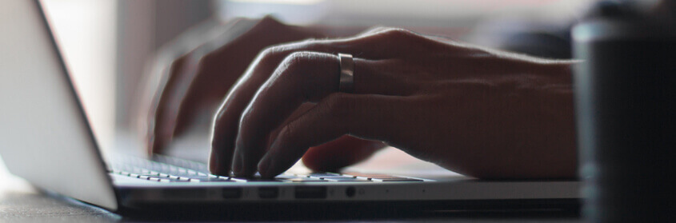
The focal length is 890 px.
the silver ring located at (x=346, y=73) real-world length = 2 centimetres
